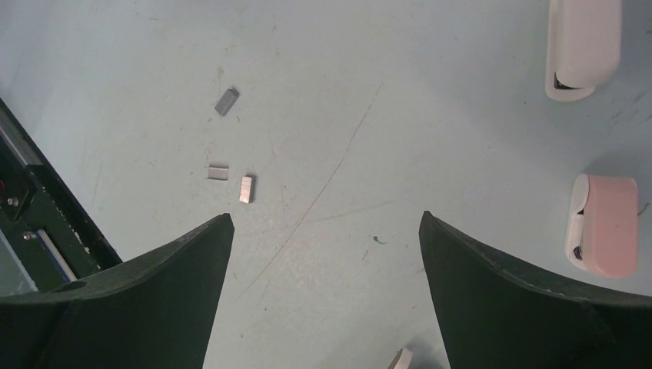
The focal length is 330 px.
Prompt: For the next grasp on the pink stapler at x=603, y=217, shift left or shift right?
(A) right
(B) left
Response: A

Prompt: How far ahead of the fingertips is the pink stapler at x=603, y=217, measured along the gripper's pointing direction? A rough figure will do.
Response: 3 centimeters

